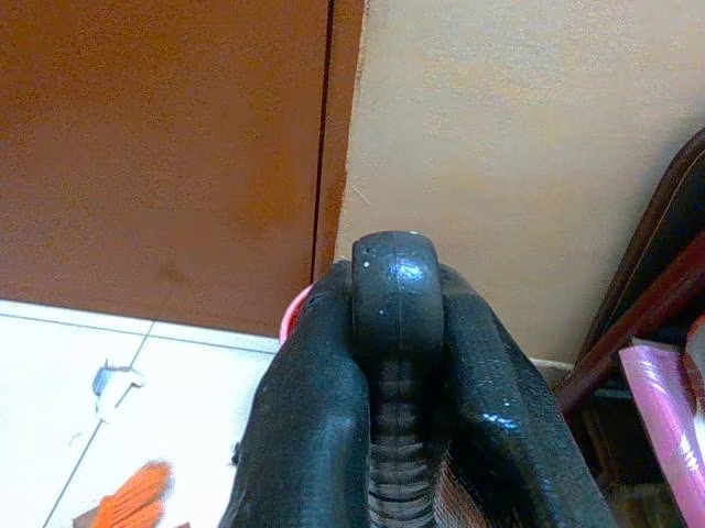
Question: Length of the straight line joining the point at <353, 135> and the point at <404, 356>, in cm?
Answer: ~58.8 cm

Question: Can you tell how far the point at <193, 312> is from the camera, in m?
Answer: Its depth is about 0.930 m.

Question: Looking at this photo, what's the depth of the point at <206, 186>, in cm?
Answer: 71.6 cm or so.

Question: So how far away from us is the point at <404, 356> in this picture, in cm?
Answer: Close to 6.6 cm.

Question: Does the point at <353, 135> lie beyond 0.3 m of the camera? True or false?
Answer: true

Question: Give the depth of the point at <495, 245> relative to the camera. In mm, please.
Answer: I'd say 719 mm.

